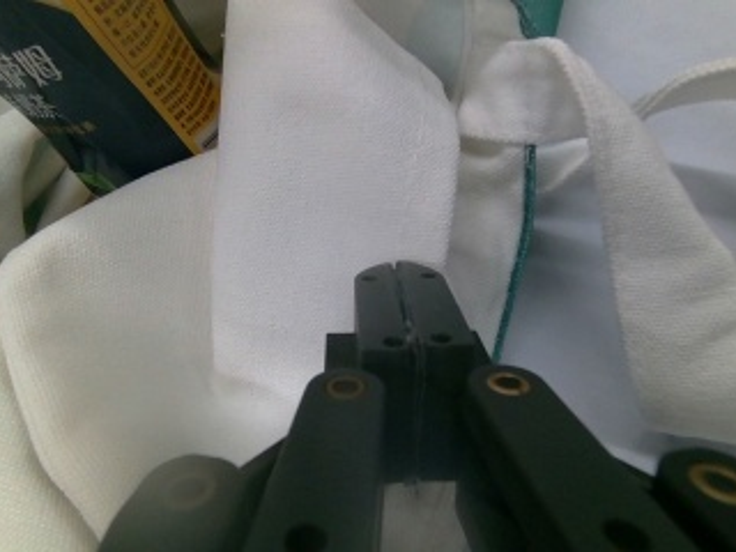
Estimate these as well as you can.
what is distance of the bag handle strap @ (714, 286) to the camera Around 3.6 inches.
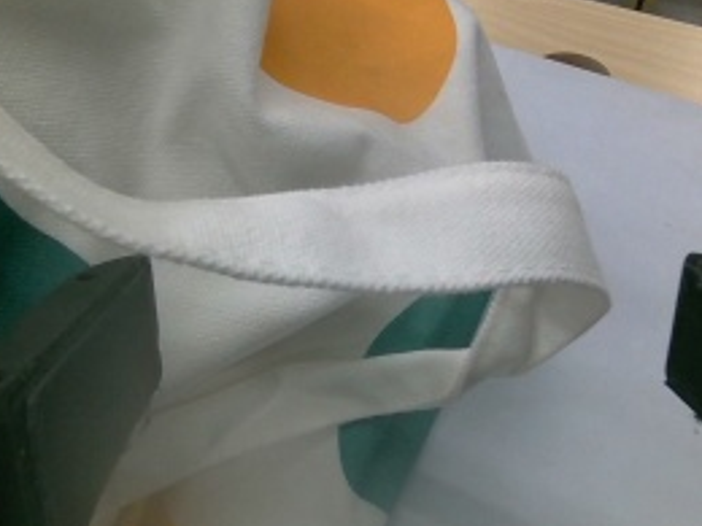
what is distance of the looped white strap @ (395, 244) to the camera Around 3.1 inches.
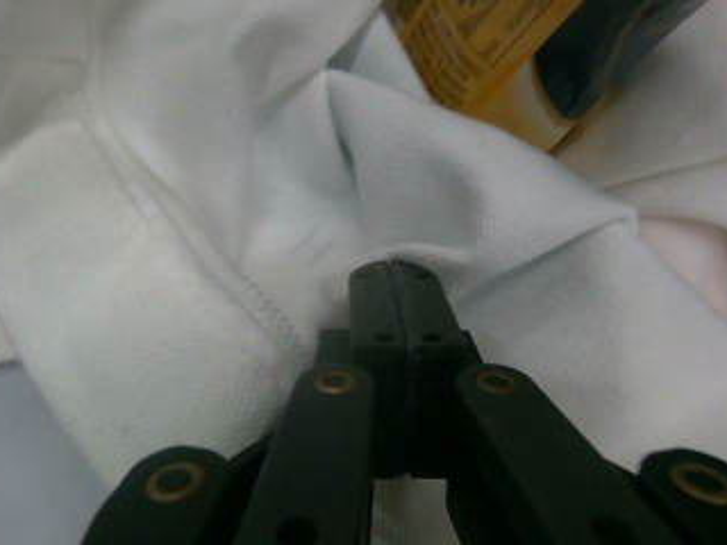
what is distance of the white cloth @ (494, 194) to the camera Around 3.3 inches.
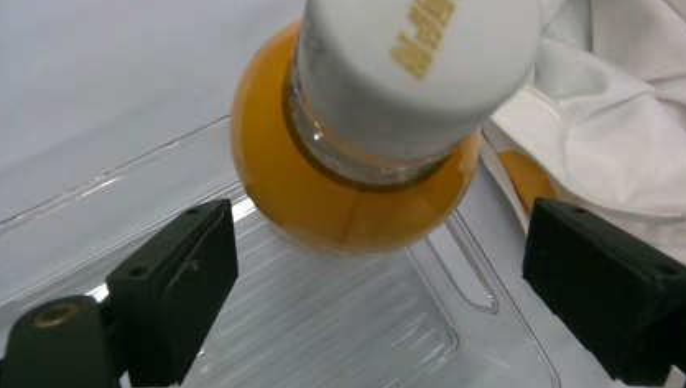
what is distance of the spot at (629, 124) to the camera Around 7.8 inches.
